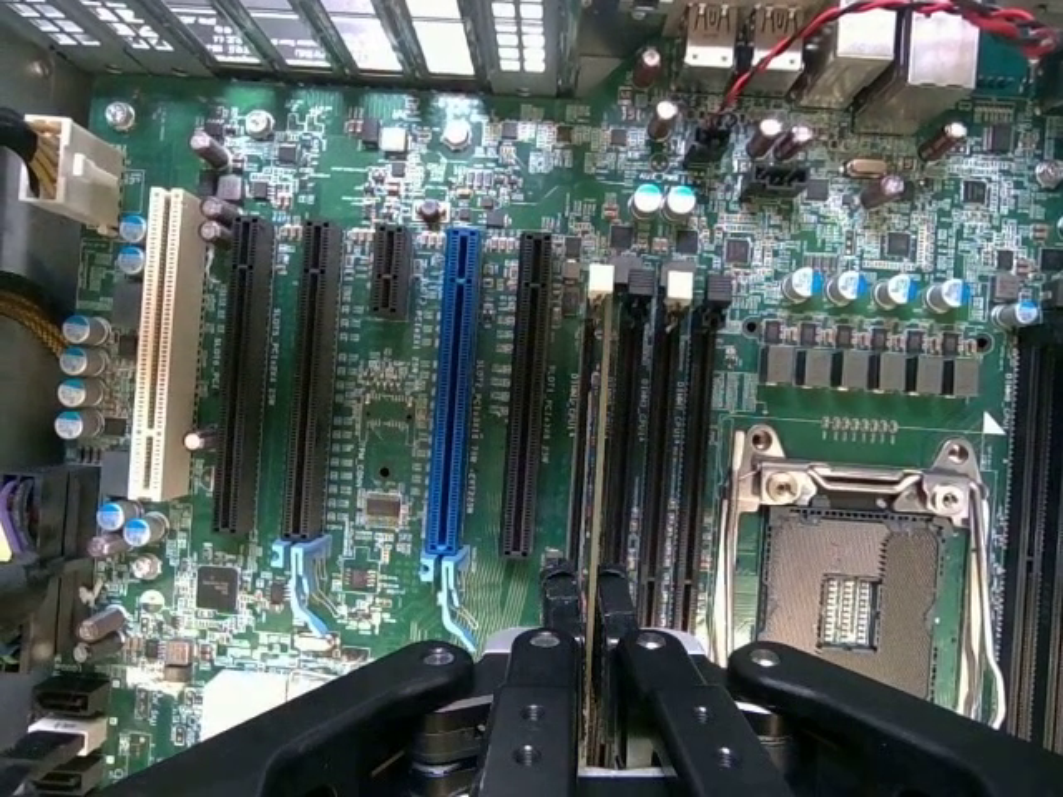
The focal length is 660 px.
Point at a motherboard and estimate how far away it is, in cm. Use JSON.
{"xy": [381, 432], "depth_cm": 19.0}
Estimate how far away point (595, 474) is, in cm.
17.7
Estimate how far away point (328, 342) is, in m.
0.19
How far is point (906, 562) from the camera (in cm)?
18.4
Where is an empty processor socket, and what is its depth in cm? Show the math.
Position in the image: (849, 583)
Edge pixels: (762, 595), (933, 607)
Apparent span = sqrt((933 - 762)**2 + (607 - 595)**2) = 171 px
True span ~ 4.9 cm
Distance = focal length * true span / apparent span = 660 * 4.9 / 171 = 18.9 cm
